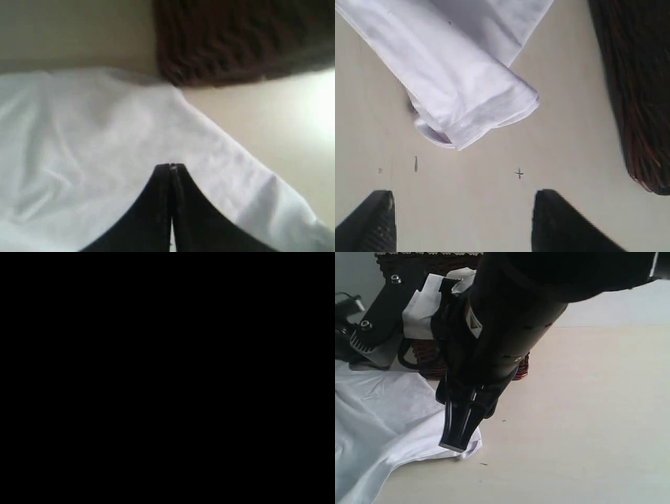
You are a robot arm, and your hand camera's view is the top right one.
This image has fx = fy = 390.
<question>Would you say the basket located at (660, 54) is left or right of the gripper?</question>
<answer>right</answer>
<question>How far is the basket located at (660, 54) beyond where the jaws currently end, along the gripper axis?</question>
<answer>About 24.4 centimeters, forward only.</answer>
